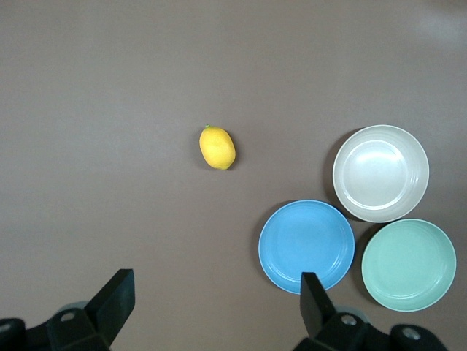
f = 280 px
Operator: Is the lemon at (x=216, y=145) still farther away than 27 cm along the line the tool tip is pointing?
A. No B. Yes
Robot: B. Yes
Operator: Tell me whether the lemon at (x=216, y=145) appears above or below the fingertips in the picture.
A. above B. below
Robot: A. above
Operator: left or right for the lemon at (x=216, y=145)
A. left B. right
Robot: A. left
